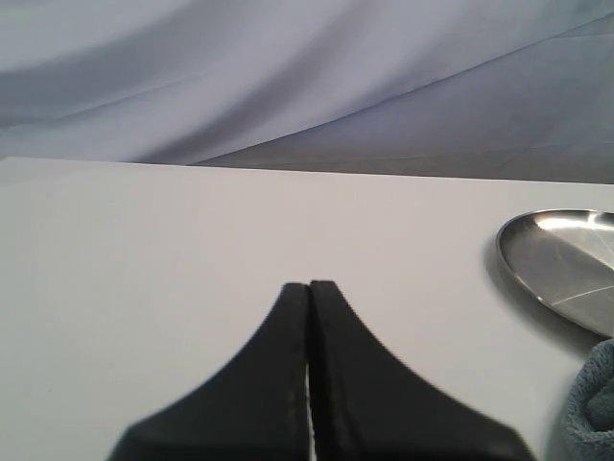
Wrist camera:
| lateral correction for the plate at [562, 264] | right |
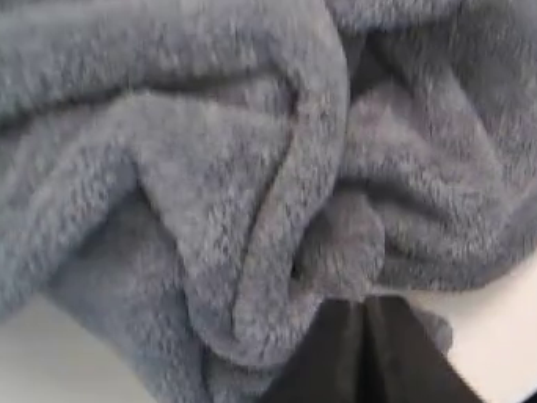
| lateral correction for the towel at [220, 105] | left |
